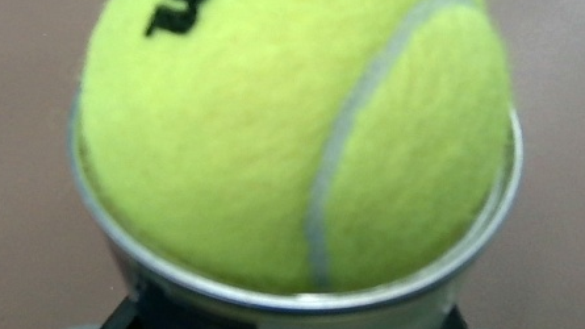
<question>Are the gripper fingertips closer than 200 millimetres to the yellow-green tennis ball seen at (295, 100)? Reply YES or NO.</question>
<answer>YES</answer>
